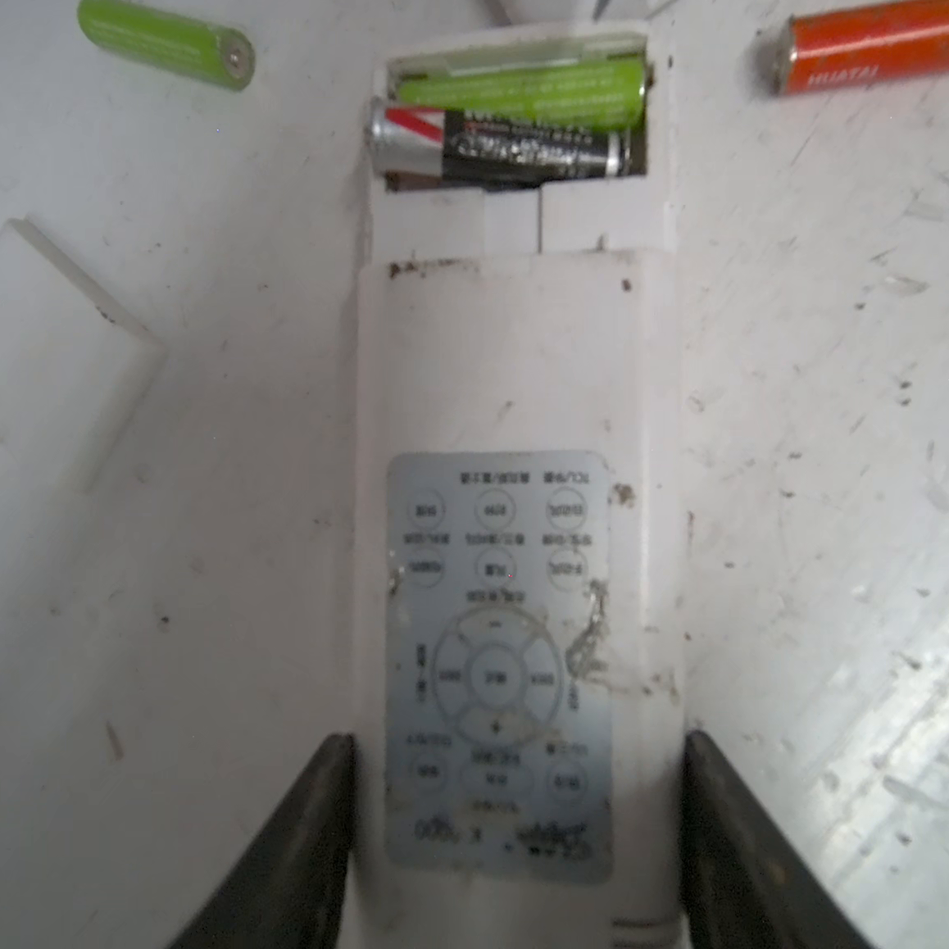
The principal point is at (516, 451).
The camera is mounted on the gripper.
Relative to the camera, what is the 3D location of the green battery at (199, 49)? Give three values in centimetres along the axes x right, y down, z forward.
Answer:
(-6.7, -7.8, 11.7)
